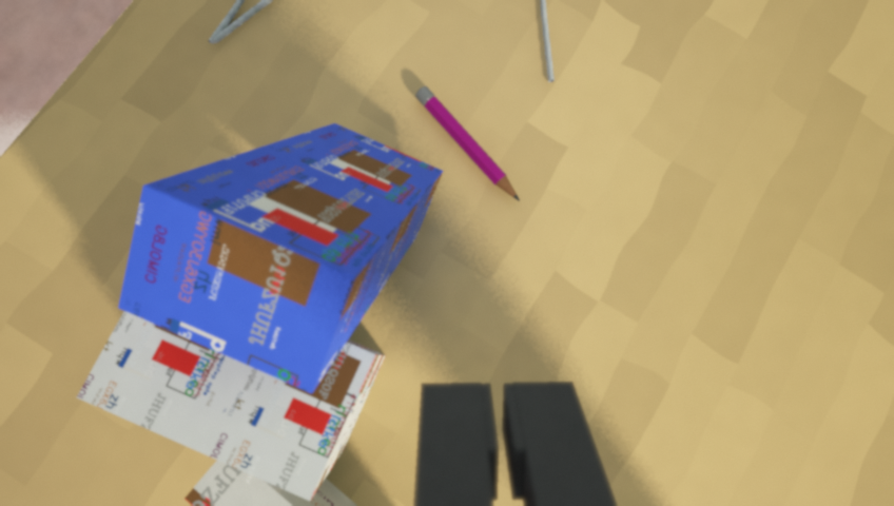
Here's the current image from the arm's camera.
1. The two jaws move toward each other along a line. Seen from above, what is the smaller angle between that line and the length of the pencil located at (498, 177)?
~49 deg
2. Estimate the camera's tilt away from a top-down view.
~11 deg
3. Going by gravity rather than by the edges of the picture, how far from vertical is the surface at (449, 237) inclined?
~90 deg
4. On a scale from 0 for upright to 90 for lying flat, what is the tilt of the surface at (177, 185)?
~32 deg
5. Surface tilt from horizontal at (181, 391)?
~0 deg
